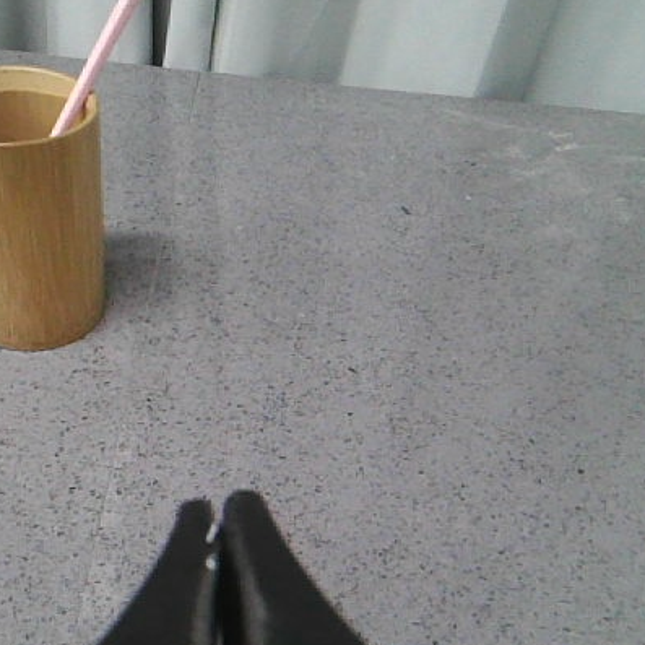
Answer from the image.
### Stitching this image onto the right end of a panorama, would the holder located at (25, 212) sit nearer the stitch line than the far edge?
yes

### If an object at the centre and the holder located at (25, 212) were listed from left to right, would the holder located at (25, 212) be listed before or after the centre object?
before

